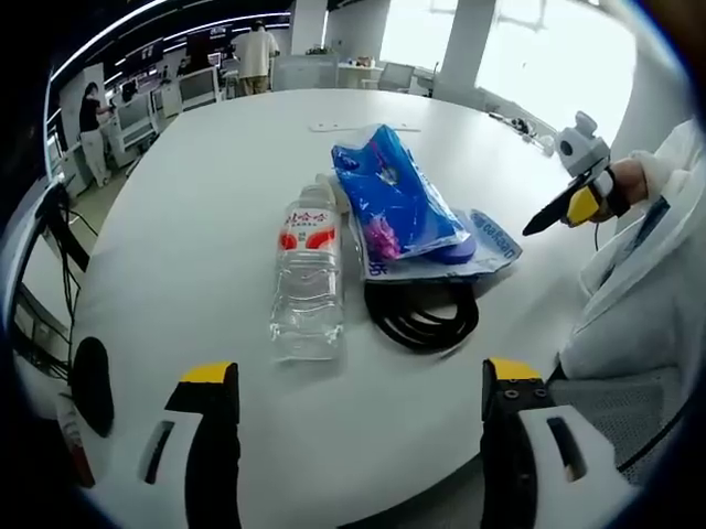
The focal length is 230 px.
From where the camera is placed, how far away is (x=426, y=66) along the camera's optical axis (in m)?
2.442

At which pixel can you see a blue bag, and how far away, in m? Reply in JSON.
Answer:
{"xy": [395, 196], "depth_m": 0.197}

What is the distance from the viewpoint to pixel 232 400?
2.89 inches

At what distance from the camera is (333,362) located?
0.549 ft

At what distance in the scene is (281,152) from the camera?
0.362 m

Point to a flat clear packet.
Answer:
[485, 245]

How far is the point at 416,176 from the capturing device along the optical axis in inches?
7.75

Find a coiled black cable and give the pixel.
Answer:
(421, 314)

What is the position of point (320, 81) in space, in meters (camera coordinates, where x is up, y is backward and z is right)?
(1.233, -1.212, -0.275)

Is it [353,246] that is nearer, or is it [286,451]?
[286,451]

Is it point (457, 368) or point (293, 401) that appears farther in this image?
point (457, 368)

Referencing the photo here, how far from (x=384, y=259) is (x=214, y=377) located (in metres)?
0.141

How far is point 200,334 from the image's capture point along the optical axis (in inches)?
6.26

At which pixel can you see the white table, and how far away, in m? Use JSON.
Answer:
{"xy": [199, 220], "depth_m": 0.239}

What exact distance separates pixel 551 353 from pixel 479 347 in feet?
0.367

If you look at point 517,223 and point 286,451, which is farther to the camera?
point 517,223

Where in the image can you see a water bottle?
(308, 276)

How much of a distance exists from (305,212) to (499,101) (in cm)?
283.9

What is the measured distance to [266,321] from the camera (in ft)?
0.589

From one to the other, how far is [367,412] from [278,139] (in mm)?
470

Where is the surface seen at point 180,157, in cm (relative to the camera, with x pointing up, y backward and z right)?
(22.4, -34.5, -38.4)

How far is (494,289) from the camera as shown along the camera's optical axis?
0.767 ft
